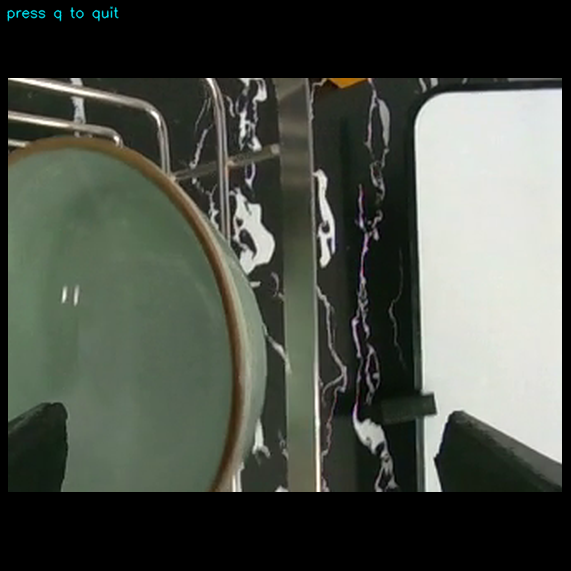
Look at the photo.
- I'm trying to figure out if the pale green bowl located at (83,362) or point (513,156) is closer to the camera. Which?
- The pale green bowl located at (83,362)
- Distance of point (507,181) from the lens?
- Approx. 38.1 centimetres
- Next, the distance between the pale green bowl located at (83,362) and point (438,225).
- Approx. 24.6 centimetres
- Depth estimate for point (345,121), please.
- Approx. 38.3 centimetres
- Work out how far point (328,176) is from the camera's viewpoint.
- Approx. 37.1 centimetres
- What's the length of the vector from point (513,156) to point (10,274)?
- Approx. 29.2 centimetres
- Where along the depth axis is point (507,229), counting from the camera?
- Approx. 37.9 centimetres
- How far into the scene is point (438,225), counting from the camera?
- Approx. 37.8 centimetres
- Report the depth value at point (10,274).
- Approx. 19.4 centimetres
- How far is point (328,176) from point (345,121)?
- Approx. 3.6 centimetres
